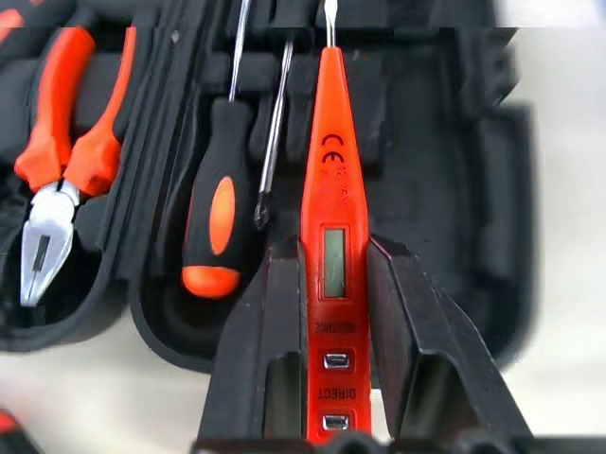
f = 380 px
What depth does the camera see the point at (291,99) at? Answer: 6.3 inches
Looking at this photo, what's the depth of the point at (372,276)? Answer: 3.4 inches
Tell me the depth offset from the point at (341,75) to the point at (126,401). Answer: 1.7 inches
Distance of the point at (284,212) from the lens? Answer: 5.9 inches
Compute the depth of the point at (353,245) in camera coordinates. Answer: 3.6 inches
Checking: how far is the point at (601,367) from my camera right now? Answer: 5.1 inches
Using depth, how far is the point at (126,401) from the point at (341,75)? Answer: 5.5 inches
